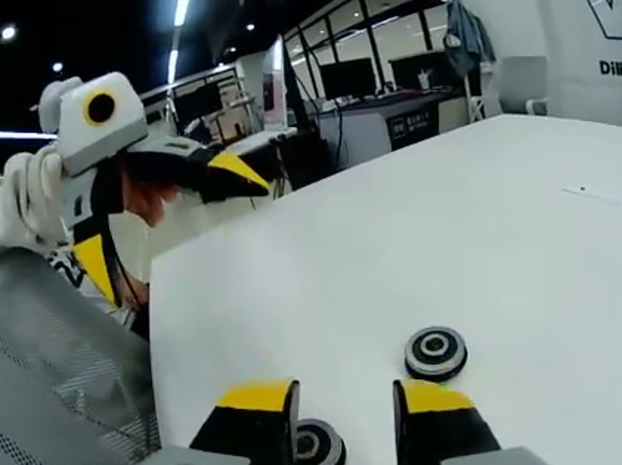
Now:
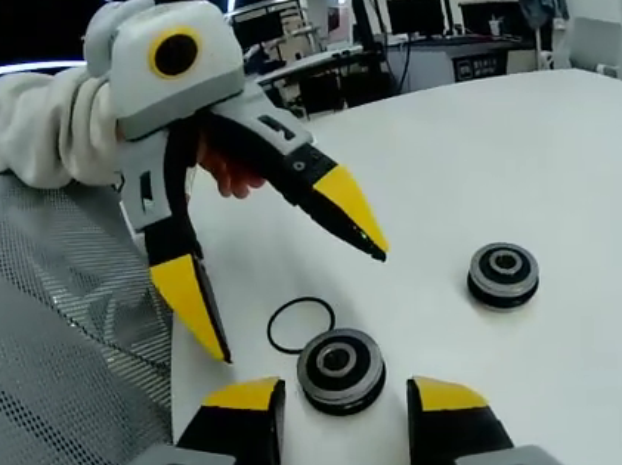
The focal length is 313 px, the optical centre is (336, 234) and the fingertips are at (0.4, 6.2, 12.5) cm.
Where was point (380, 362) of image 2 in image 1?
[339, 442]
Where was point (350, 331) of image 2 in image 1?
[312, 420]
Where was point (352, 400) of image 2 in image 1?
out of view
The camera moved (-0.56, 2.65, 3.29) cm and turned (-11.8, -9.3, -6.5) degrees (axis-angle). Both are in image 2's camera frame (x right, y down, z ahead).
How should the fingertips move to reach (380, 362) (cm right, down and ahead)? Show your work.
Match in image 1: (339, 442)
Lens distortion: too large to triangulate
Estimated depth ≈ 13.4 cm
Right of the camera ≈ 2.0 cm
Down from the camera ≈ 5.9 cm
From the fingertips = (right, down, depth) - fingertips = (2.0, 5.9, 13.4) - (0.4, 6.2, 12.5) = (1.6, -0.3, 0.9) cm
Between the fingers? maybe
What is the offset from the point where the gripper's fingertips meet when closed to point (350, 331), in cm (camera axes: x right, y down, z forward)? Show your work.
Match in image 1: (312, 420)
Lens distortion: too large to triangulate
Estimated depth ≈ 15.1 cm
Right of the camera ≈ 0.7 cm
Down from the camera ≈ 4.9 cm
From the fingertips = (right, down, depth) - fingertips = (0.7, 4.9, 15.1) - (0.4, 6.2, 12.5) = (0.3, -1.3, 2.6) cm
Between the fingers? no
